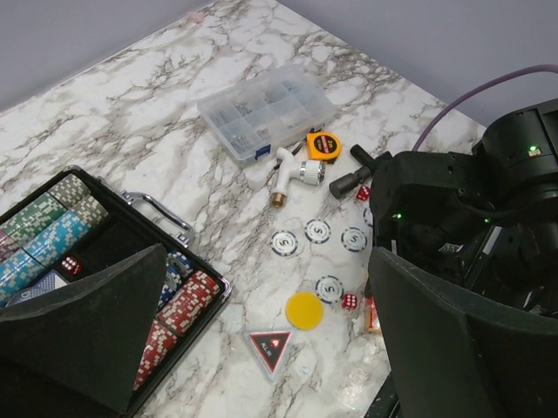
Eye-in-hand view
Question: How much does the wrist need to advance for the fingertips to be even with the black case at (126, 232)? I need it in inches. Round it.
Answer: 8 inches

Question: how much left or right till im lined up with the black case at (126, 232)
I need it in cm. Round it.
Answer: left: 21 centimeters

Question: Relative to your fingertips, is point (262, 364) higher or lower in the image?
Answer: lower

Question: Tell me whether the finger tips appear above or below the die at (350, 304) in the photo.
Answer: above

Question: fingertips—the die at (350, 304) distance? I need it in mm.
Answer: 342 millimeters

